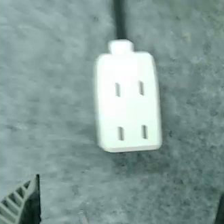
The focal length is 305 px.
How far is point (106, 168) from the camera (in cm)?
17.5
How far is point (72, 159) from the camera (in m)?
0.17
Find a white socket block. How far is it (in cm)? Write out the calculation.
Position in the image: (127, 103)
Endpoints: (123, 40), (130, 150)
Size in the image = sqrt((130 - 123)**2 + (150 - 40)**2) = 110 px
True size ~ 5.8 cm
Depth = focal length * true size / size in the image = 305 * 5.8 / 110 = 16.1 cm
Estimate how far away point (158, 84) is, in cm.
17.4
